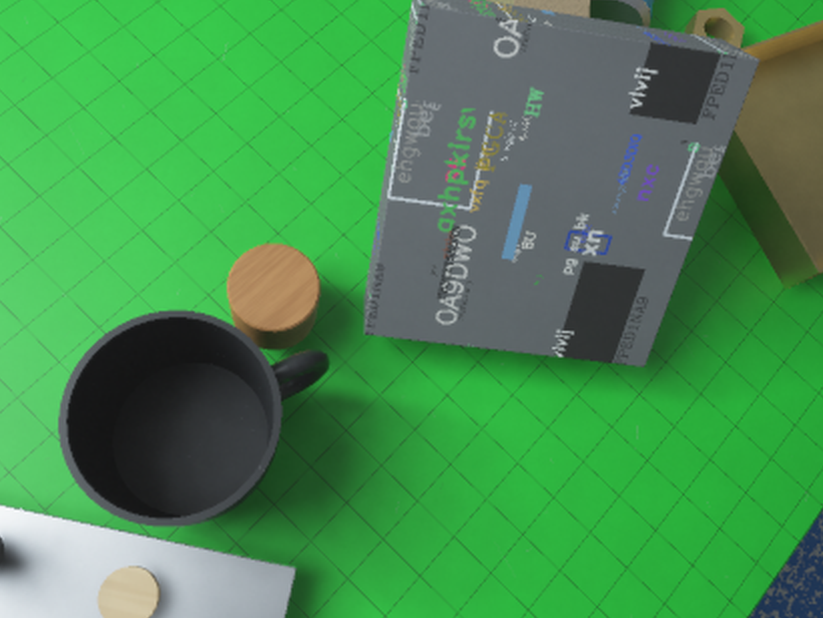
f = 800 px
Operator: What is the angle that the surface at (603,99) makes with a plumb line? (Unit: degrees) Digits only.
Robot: 43
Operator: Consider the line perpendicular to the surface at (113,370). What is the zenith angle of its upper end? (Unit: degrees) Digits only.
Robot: 88
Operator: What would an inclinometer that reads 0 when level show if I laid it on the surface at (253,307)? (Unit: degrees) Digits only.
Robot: 1
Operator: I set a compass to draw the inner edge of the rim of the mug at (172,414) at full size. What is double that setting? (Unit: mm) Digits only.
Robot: 84
